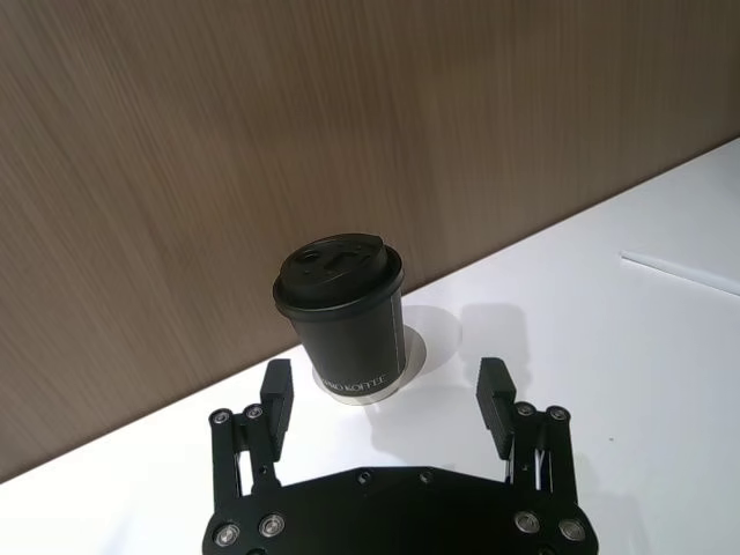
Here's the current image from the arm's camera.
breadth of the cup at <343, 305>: 3 inches
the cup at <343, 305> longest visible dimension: 5 inches
